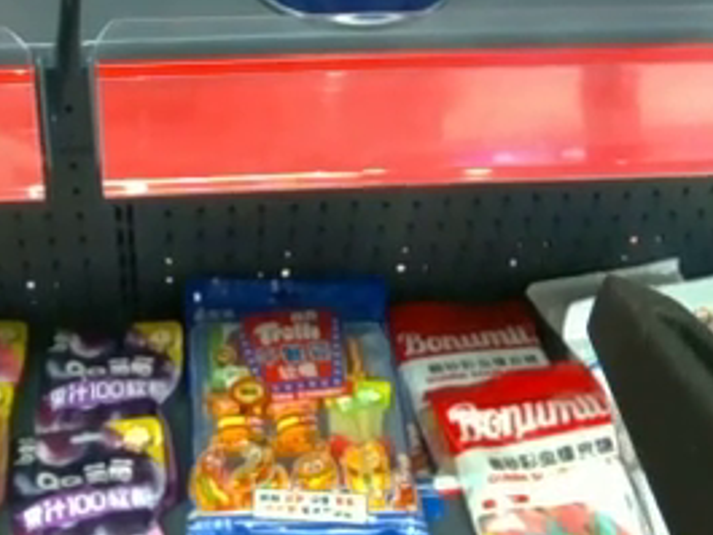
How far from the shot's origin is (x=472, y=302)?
788 millimetres

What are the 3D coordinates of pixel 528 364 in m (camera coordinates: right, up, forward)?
(0.130, -0.078, 0.704)

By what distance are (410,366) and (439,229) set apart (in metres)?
0.119

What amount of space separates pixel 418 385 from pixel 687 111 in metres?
0.416

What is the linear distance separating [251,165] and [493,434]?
1.391 ft

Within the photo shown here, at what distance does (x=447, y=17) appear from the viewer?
10.79 inches

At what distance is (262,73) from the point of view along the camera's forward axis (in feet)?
0.840

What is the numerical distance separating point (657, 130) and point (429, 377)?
42.0 cm

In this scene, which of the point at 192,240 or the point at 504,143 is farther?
the point at 192,240

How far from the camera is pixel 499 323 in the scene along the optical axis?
757mm

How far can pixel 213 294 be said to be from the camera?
2.289ft

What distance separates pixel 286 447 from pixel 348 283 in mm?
172

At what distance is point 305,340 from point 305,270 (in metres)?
0.080

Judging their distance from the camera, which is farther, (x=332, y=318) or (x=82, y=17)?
(x=332, y=318)

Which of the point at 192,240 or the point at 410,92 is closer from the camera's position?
the point at 410,92

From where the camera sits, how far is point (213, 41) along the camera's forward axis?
0.253 metres

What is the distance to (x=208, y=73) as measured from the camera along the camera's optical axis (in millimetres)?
253

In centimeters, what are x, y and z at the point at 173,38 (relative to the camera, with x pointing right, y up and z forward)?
(-5.3, 6.5, 25.2)

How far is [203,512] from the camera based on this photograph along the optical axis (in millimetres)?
564

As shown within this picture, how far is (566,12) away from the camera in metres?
0.280

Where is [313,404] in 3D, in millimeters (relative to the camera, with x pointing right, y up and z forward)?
(-32, -102, 638)
